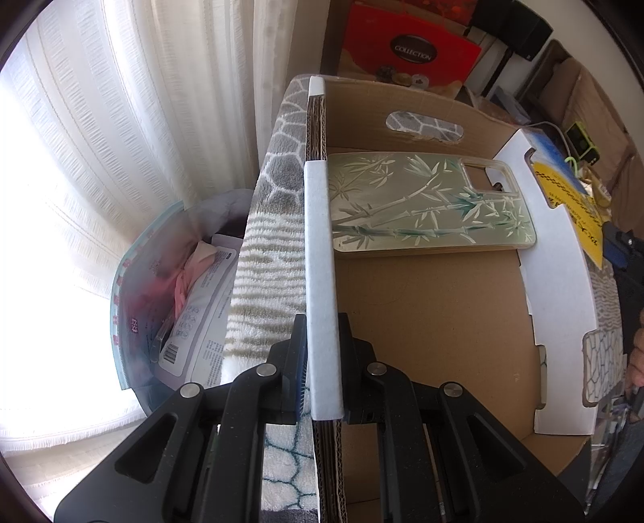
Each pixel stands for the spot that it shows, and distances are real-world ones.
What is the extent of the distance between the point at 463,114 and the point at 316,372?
19.3 cm

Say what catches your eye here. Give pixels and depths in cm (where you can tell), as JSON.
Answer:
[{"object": "cardboard box", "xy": [435, 322], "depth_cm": 13.6}, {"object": "white curtain", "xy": [121, 121]}, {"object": "clear plastic bag", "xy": [161, 298]}, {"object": "phone case", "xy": [427, 209], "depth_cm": 13.9}]

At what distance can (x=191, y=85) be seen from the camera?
203mm

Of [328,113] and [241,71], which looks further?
[241,71]

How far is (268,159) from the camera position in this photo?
0.564 feet

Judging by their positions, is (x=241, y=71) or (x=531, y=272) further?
(x=241, y=71)

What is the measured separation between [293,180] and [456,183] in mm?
113

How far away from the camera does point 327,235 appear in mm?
82

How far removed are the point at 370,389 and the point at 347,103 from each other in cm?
16.2

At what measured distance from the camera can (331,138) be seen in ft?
0.553

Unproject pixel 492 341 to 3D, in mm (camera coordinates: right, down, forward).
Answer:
(118, 56, 133)

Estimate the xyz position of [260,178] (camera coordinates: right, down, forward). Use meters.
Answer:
(-0.041, -0.057, 0.165)

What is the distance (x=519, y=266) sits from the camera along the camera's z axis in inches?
6.13

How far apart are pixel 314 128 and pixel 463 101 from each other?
2.324 ft

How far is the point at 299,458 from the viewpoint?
10.1 centimetres

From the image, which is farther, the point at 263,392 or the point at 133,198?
the point at 133,198

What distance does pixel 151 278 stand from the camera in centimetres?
35.2

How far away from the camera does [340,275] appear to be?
0.141 meters
